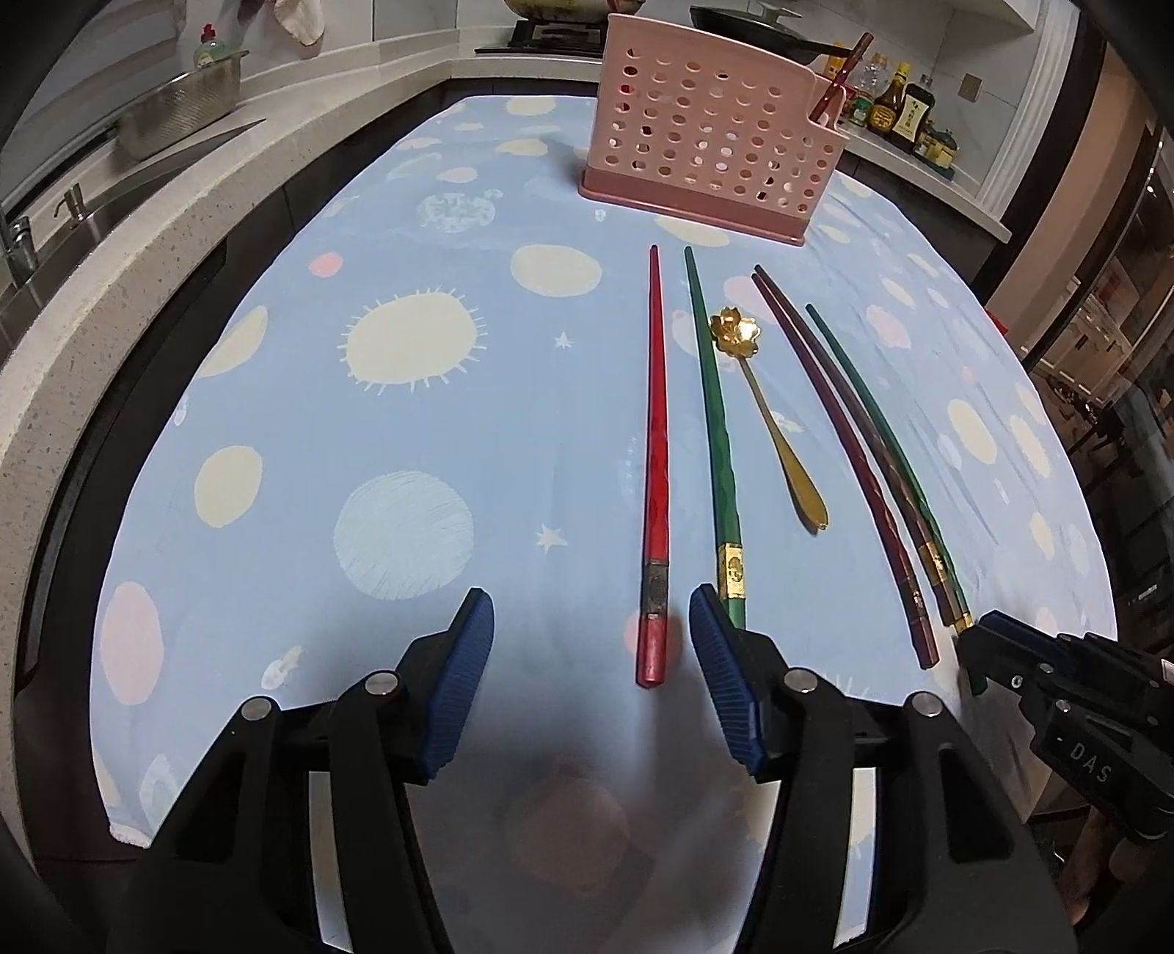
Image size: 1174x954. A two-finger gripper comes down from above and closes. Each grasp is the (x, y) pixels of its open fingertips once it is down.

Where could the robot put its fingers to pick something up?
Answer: [[683, 343], [772, 325]]

